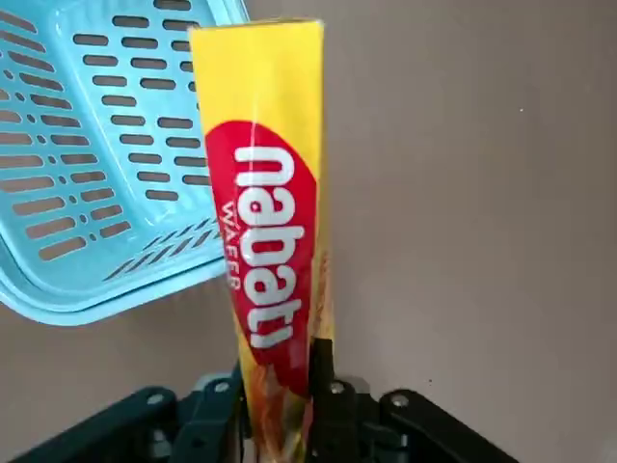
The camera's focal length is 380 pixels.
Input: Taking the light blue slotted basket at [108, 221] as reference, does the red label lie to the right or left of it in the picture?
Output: Right
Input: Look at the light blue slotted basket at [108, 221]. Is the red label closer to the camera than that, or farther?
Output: Closer
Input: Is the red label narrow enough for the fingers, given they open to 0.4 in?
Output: No
